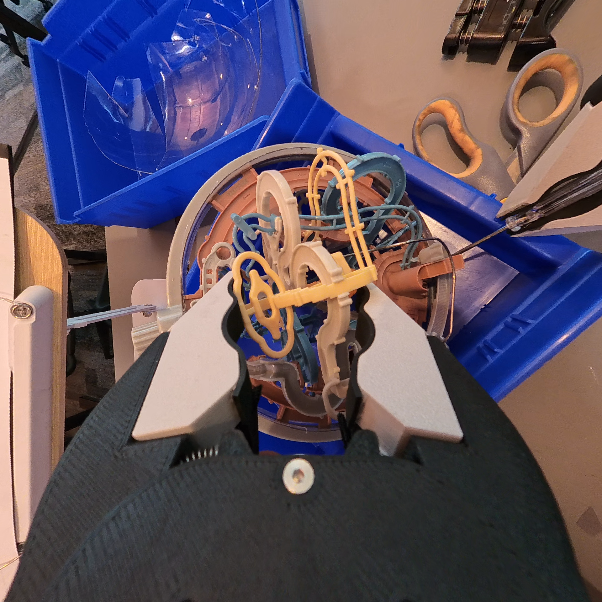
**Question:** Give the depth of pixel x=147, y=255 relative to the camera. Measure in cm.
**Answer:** roughly 37.7 centimetres

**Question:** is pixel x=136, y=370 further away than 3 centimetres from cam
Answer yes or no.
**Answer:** yes

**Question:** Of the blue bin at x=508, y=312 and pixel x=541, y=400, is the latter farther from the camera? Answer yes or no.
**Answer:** yes

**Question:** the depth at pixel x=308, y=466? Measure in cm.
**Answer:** roughly 5.1 centimetres

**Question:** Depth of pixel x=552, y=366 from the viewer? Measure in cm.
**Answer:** roughly 20.3 centimetres

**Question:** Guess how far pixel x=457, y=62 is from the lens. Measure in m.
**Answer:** roughly 0.214 metres

